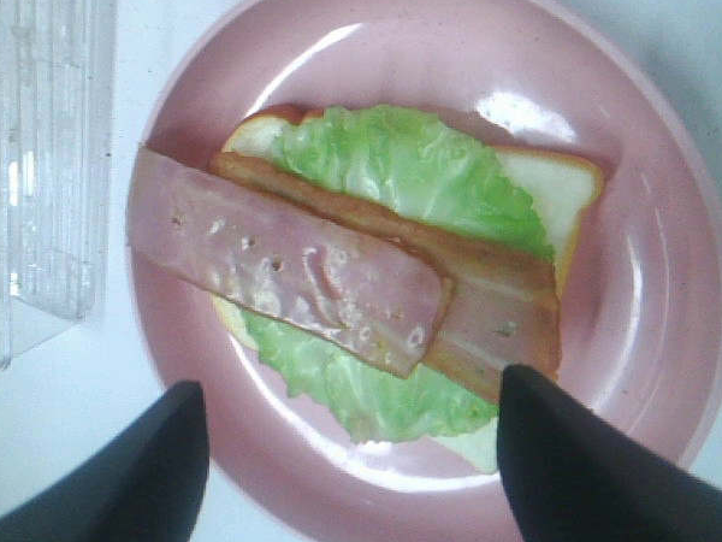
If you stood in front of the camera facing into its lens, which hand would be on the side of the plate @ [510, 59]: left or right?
Left.
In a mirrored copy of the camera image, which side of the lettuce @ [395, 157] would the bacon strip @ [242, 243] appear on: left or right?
Right.
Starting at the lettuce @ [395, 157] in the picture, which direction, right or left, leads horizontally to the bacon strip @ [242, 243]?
Left.
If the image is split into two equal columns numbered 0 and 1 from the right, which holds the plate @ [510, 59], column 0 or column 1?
Column 0.
